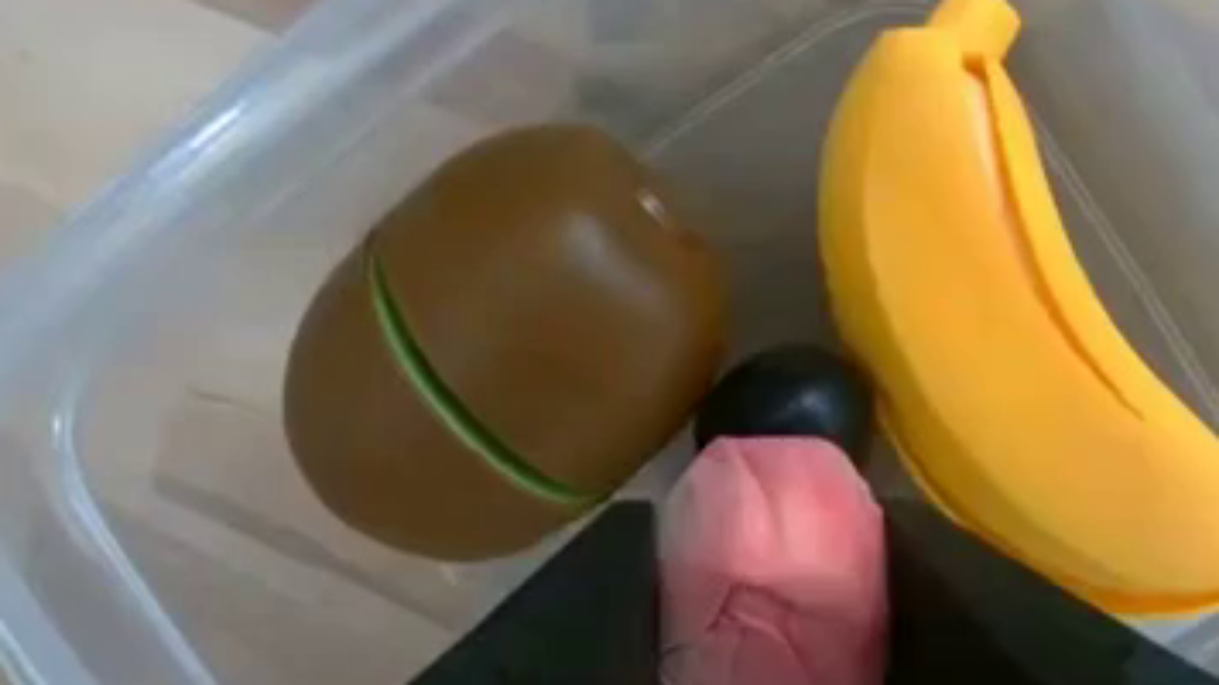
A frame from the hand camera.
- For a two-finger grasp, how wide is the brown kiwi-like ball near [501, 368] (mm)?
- 63 mm.
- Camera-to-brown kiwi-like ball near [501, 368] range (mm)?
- 144 mm.
